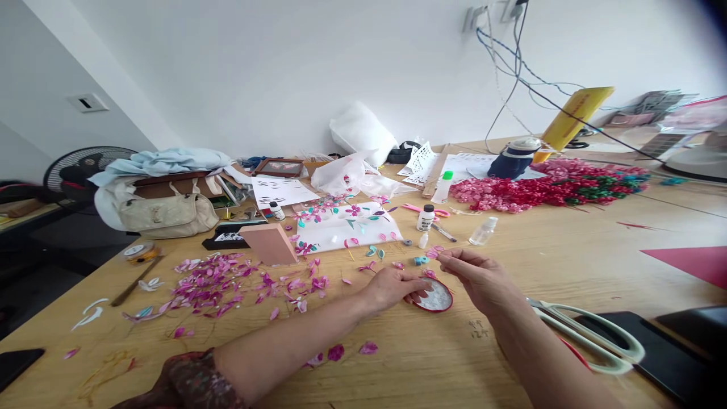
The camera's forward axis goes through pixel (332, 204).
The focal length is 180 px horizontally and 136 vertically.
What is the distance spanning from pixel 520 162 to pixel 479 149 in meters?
0.505

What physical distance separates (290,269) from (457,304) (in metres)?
0.326

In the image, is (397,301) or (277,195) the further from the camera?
(277,195)

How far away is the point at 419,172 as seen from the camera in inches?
31.39

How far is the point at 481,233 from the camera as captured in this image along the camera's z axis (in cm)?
40.0

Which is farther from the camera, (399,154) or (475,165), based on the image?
(399,154)

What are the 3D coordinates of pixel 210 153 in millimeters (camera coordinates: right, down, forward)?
(-416, -229, 607)

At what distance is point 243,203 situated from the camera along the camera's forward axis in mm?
747

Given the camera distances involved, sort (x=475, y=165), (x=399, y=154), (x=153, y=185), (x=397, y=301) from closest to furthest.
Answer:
1. (x=397, y=301)
2. (x=153, y=185)
3. (x=475, y=165)
4. (x=399, y=154)

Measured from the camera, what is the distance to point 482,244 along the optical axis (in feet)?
1.341

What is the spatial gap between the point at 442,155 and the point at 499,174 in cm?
41.0

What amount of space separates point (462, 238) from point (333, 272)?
329mm

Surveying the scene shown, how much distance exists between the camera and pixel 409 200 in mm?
610

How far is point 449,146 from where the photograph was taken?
1.090 m

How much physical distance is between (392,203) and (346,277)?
1.167 ft

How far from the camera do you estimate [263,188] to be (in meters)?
0.701

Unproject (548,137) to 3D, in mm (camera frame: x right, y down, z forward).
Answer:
(938, -379, 769)

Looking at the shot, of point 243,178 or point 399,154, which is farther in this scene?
point 399,154

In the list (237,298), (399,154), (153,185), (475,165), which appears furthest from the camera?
(399,154)

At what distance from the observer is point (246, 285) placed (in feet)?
1.261

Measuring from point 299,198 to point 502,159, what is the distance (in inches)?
28.39

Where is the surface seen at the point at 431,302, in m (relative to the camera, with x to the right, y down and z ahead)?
(0.172, 0.226, 0.306)

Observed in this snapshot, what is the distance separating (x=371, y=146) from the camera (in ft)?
3.031
